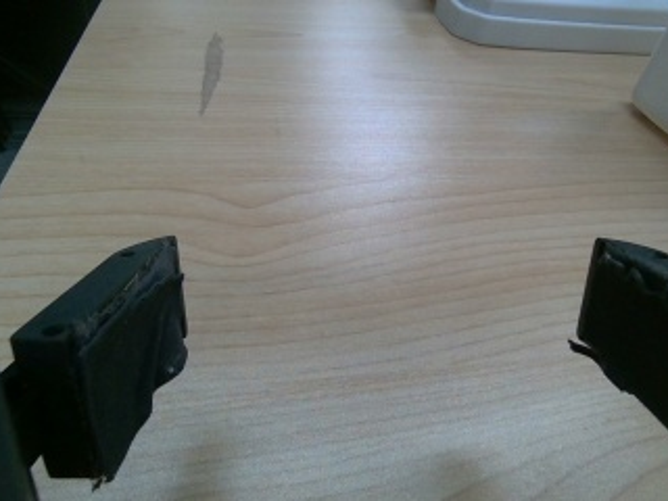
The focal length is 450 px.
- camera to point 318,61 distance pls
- That's 24.8 cm.
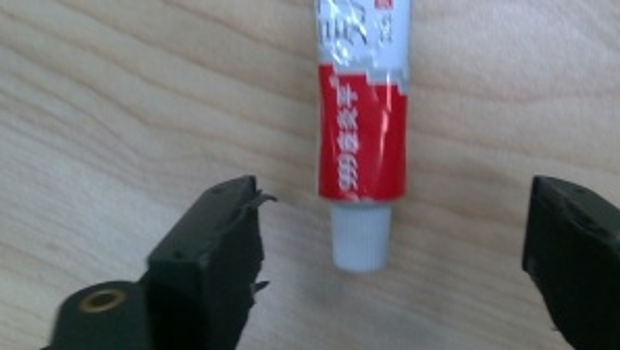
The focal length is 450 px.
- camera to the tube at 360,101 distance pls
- That's 9.6 cm.
